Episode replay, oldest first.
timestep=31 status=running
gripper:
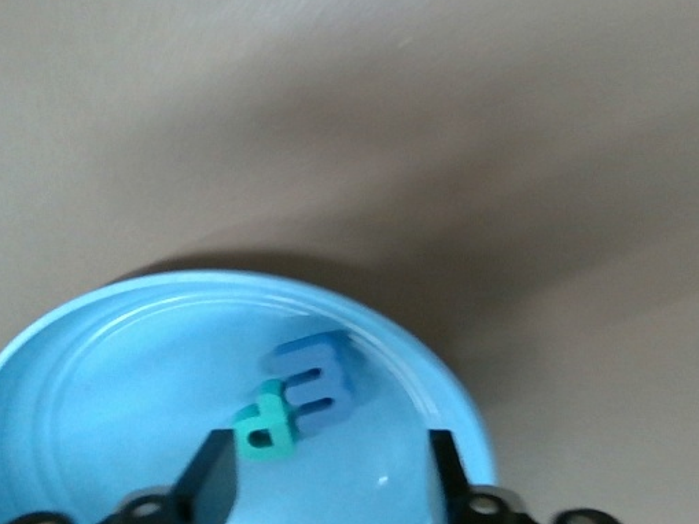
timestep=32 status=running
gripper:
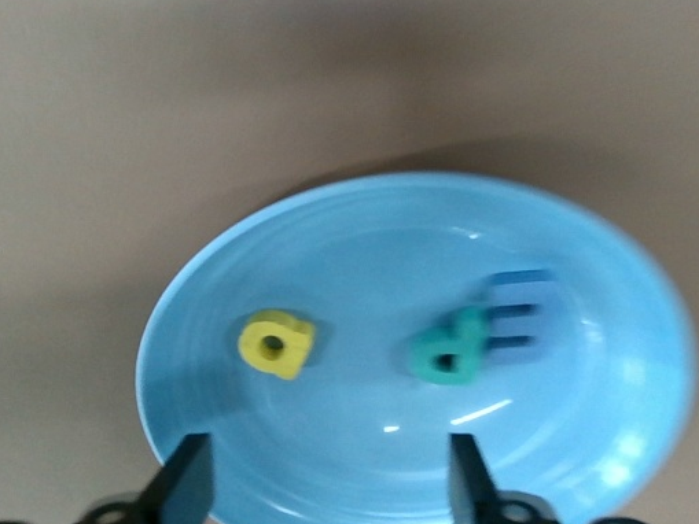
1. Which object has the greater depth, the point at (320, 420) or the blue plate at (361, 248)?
the point at (320, 420)
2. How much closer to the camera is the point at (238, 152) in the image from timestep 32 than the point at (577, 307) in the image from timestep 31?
27 mm
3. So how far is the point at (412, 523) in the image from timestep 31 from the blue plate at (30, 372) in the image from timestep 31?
about 160 mm
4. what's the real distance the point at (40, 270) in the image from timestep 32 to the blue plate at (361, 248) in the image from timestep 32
about 117 mm
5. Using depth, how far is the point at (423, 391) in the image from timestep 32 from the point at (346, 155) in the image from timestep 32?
about 100 mm
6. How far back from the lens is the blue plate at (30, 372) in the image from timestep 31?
about 190 mm
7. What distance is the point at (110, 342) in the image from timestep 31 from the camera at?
about 192 mm
